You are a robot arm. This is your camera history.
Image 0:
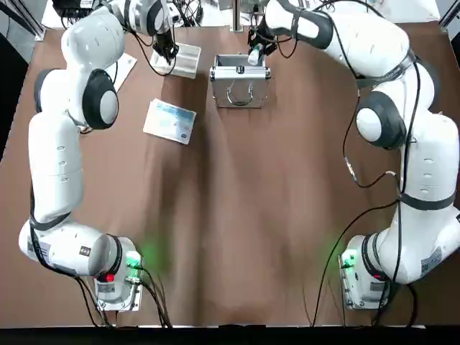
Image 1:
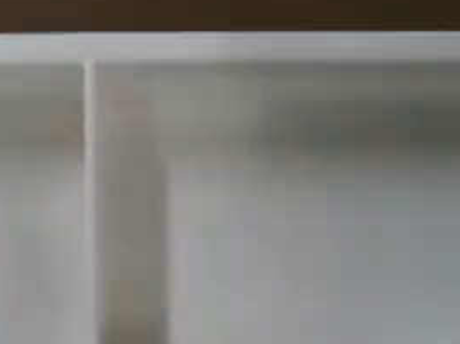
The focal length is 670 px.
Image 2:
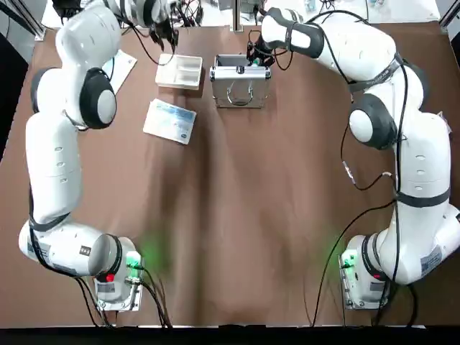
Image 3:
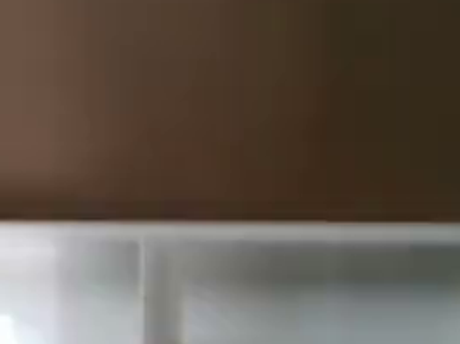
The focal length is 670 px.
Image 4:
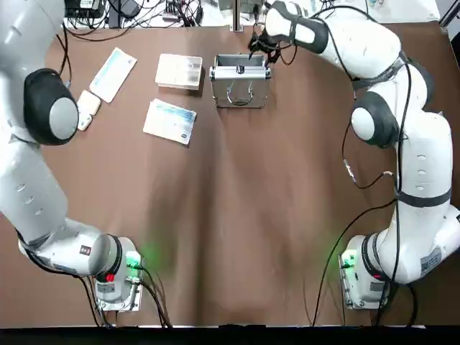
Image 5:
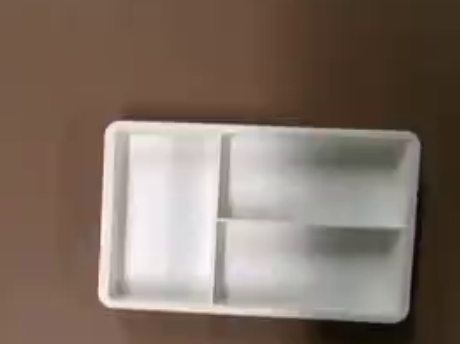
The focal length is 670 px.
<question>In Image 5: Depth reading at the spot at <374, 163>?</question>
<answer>It's 547 millimetres away.</answer>
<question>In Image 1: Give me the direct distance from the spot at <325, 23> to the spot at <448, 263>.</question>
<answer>Estimated: 84 millimetres.</answer>
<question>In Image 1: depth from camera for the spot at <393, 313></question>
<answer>Maybe 209 millimetres.</answer>
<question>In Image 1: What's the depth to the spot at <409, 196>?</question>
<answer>I'd say 203 millimetres.</answer>
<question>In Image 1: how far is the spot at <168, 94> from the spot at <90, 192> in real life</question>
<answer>That's roughly 37 millimetres.</answer>
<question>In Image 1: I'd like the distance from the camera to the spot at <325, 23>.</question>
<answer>Around 226 millimetres.</answer>
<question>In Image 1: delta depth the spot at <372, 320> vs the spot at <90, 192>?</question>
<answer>My estimate is 34 millimetres.</answer>
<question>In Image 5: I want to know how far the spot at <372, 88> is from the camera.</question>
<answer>561 millimetres or so.</answer>
